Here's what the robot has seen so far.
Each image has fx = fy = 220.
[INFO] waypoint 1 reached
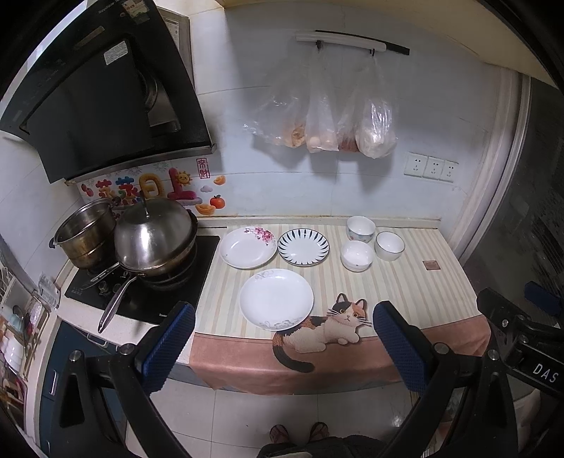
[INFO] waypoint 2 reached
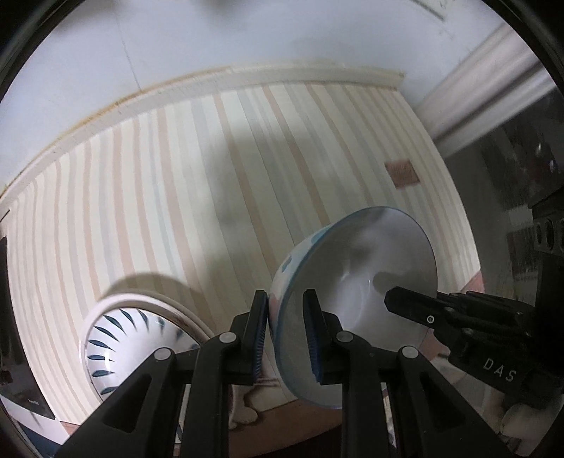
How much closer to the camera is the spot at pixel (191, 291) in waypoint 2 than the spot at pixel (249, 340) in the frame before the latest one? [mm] 284mm
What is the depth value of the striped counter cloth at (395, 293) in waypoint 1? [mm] 602mm
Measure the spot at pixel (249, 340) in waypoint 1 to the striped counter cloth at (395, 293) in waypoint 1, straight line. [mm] 462mm
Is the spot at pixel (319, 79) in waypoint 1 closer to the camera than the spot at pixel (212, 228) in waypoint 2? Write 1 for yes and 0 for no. 0
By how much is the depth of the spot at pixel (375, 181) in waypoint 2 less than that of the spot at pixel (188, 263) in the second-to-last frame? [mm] 327mm
